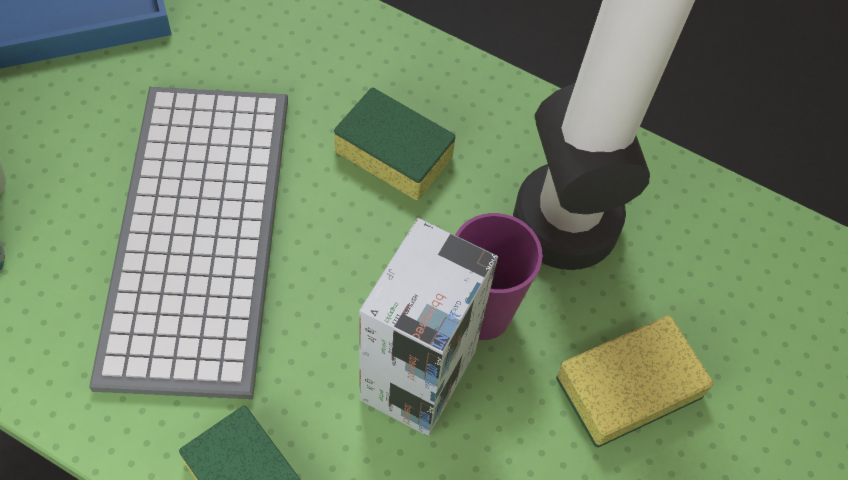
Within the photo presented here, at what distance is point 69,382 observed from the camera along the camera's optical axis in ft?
2.80

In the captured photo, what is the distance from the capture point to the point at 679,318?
2.985 ft

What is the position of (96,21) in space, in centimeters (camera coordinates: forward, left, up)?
(103.3, 32.3, 21.5)

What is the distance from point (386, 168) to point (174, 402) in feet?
0.90

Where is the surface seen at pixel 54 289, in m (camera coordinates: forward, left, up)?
(0.893, 0.315, -0.042)

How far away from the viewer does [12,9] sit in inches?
40.75

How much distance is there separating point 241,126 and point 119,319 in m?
0.21

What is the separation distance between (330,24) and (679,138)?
0.98 m

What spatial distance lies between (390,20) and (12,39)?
36.8 centimetres

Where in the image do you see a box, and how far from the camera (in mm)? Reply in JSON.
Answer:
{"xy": [423, 324], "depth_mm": 706}

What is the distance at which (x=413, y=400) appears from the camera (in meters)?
0.80

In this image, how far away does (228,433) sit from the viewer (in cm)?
80.7

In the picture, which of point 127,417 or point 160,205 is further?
point 160,205

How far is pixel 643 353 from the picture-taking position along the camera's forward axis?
856 millimetres

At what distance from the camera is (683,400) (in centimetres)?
84.4

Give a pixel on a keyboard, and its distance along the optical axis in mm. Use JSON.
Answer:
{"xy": [194, 247], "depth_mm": 900}

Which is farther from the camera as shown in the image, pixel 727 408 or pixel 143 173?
pixel 143 173

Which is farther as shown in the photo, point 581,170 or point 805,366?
point 805,366

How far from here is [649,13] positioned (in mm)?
665
